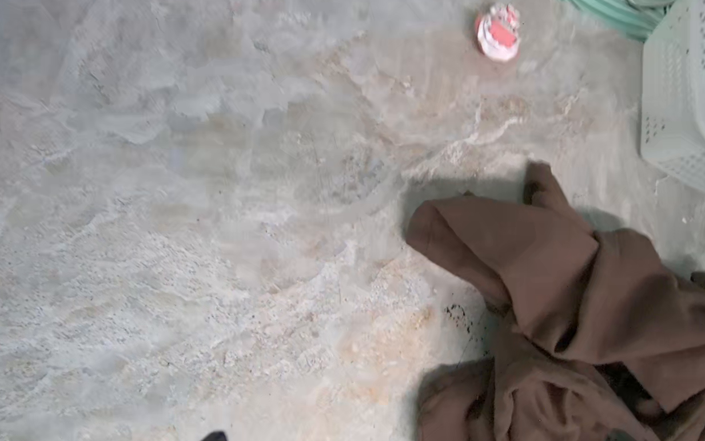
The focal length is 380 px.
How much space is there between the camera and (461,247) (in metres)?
0.32

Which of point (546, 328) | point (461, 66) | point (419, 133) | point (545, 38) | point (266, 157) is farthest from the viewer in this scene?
point (545, 38)

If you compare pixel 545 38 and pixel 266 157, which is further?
pixel 545 38

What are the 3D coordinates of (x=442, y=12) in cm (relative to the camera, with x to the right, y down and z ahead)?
(10.5, -22.1, 43.2)

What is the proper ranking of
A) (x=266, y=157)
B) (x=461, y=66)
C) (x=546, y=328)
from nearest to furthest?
(x=546, y=328) < (x=266, y=157) < (x=461, y=66)

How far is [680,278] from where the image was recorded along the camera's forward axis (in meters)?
0.34

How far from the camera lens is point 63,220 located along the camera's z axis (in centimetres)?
30.3

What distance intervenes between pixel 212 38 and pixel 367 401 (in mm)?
317

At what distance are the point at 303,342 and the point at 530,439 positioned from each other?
0.19 meters

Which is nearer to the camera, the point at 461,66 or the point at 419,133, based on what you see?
the point at 419,133

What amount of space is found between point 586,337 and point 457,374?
0.11 meters

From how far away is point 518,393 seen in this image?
10.68 inches

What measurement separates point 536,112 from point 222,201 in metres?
0.35

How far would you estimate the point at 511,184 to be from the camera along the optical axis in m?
0.40

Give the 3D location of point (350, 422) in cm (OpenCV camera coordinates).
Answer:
(0.0, 14.9, 30.6)

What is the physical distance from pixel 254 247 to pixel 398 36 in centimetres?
25.3

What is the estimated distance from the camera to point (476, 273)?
0.32 metres

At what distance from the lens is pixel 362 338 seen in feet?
1.06

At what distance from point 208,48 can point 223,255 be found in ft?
0.56

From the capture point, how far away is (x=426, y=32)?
419mm

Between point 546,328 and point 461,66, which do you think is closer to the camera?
point 546,328

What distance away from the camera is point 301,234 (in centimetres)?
33.5

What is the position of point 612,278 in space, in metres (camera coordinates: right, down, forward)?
(0.233, 0.049, 0.310)
